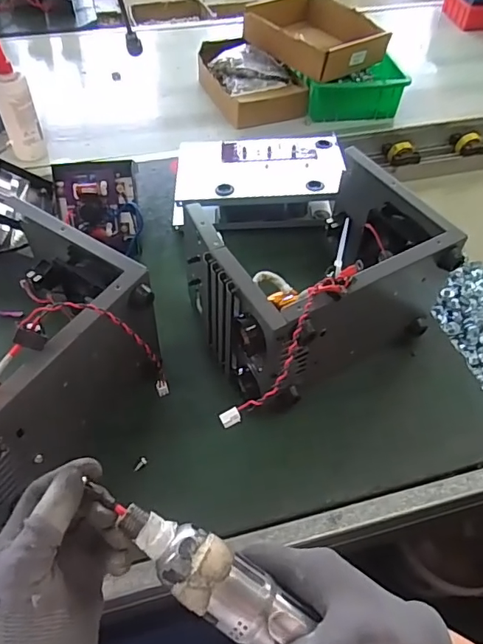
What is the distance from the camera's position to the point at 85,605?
314 millimetres

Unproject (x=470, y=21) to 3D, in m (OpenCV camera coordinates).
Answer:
(0.518, -0.681, 1.127)

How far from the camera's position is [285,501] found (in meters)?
0.478

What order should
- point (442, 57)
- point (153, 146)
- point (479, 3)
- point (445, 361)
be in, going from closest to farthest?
1. point (445, 361)
2. point (153, 146)
3. point (479, 3)
4. point (442, 57)

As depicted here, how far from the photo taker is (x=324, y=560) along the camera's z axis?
31.6 cm

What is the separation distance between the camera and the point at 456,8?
113.6 centimetres

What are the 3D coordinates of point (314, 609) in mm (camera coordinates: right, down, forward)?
(44, 174, 300)

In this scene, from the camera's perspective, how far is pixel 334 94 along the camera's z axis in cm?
85.4

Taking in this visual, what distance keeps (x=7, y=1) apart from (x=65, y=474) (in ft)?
4.039

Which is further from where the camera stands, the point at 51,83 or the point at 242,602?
the point at 51,83

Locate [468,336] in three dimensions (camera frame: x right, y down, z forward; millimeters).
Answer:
(312, 20, 683)

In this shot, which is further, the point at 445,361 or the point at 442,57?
the point at 442,57

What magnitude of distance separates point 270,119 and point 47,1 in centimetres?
66.8

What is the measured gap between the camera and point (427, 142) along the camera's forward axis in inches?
35.76

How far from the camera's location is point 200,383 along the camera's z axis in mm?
537

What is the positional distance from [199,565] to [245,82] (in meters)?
0.817

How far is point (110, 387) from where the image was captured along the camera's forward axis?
1.646 feet

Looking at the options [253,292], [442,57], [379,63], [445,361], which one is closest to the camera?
[253,292]

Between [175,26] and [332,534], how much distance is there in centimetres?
121.3

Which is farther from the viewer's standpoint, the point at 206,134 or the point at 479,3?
the point at 479,3

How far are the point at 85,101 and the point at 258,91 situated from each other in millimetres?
660

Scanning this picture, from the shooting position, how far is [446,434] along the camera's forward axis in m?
0.524

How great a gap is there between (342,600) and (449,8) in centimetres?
131.5
